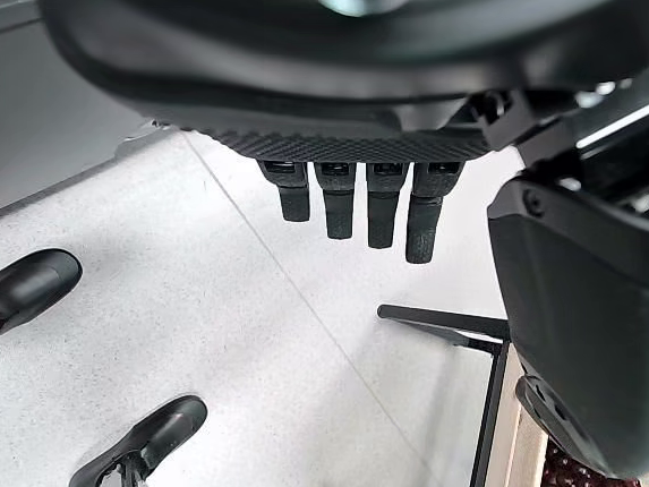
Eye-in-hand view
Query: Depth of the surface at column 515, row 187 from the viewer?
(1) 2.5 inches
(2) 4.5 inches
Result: 1
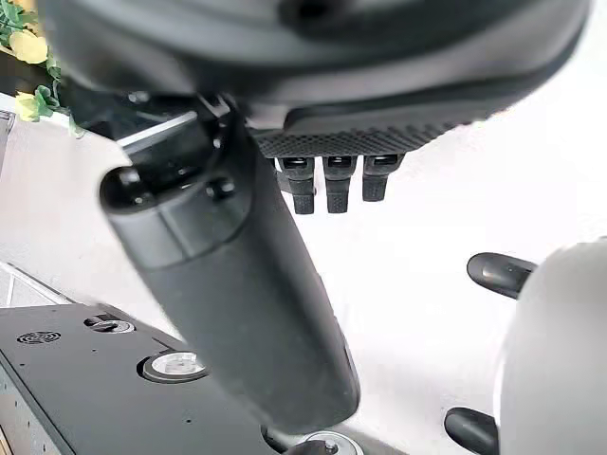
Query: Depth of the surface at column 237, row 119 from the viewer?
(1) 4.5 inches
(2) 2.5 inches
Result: 2
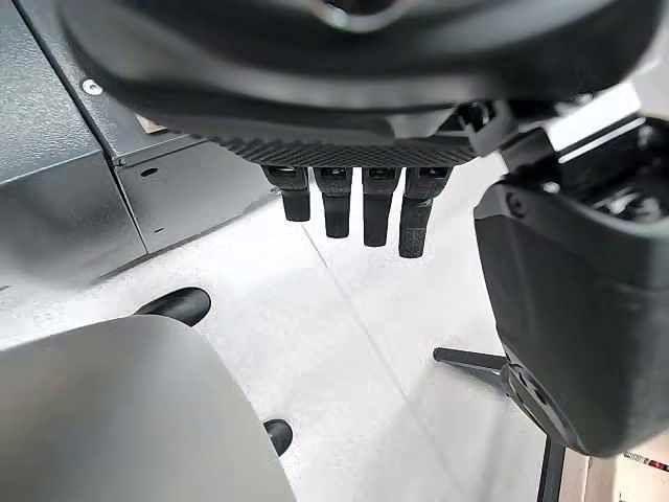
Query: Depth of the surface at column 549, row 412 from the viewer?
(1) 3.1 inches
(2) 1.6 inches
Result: 1
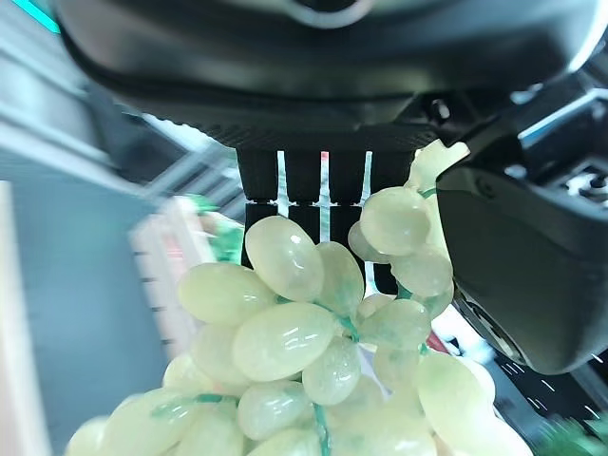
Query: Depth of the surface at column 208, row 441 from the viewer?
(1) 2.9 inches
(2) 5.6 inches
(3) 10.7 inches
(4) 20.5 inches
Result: 1
